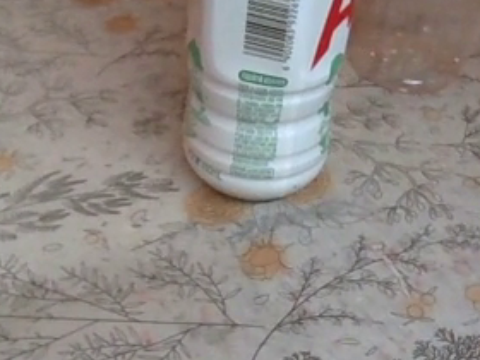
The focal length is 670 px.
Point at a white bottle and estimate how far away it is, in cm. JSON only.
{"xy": [258, 55], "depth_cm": 25.4}
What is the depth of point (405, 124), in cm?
35.7
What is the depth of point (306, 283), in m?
0.280
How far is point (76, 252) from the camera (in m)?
0.282
